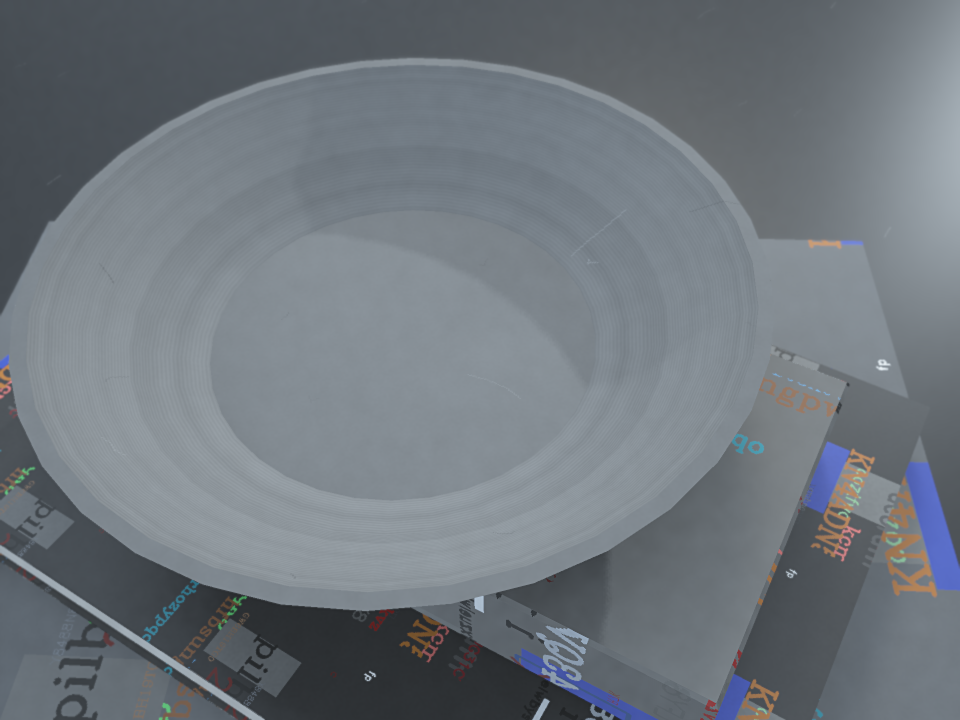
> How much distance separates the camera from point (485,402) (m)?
0.193
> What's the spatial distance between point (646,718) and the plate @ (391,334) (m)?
0.091
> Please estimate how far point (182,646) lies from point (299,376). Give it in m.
0.058
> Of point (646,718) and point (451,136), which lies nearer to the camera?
point (646,718)
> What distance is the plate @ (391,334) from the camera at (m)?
0.205
